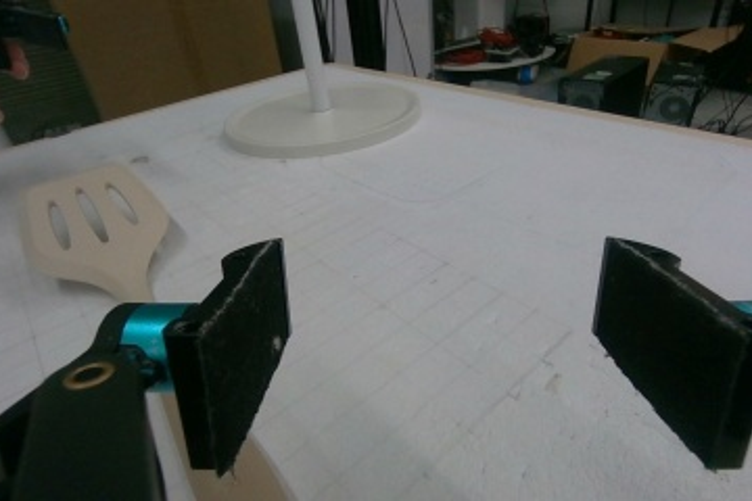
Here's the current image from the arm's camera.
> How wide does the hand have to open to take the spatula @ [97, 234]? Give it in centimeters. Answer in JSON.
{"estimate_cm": 8.7}
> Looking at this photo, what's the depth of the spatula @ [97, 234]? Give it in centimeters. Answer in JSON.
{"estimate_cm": 28.8}
